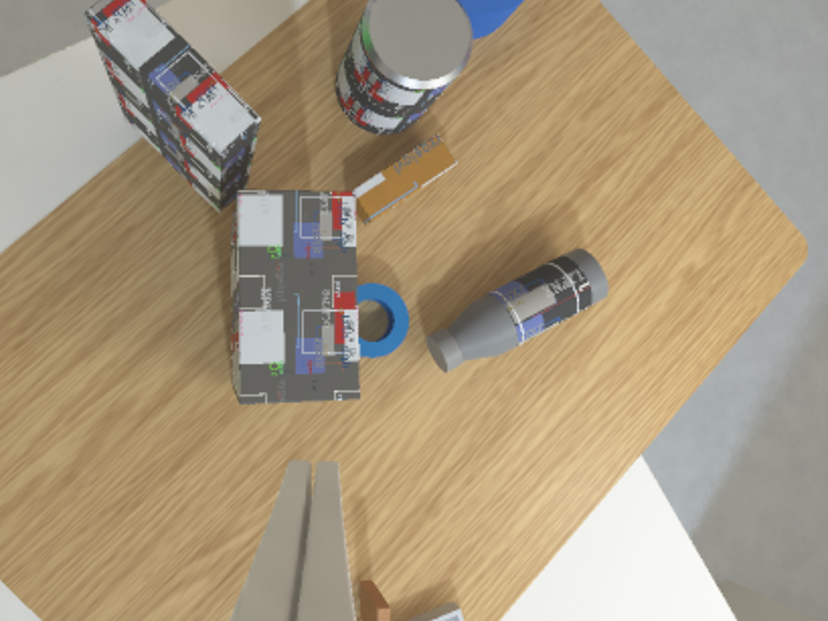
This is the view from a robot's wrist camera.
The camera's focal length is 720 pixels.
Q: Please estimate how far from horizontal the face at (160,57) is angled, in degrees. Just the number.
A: 0
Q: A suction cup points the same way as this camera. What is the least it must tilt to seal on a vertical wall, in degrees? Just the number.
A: 74
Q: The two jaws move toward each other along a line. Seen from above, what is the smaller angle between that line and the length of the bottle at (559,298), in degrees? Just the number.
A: 28
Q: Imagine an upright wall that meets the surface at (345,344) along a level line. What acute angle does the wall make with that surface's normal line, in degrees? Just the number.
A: 0
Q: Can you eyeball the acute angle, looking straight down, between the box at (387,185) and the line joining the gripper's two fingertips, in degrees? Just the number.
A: 36
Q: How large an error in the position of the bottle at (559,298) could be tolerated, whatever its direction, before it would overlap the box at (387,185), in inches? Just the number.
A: 3.6
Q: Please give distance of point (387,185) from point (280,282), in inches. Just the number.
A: 7.1
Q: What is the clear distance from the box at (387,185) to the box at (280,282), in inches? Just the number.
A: 1.4
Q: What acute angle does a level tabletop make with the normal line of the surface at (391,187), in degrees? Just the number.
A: 90
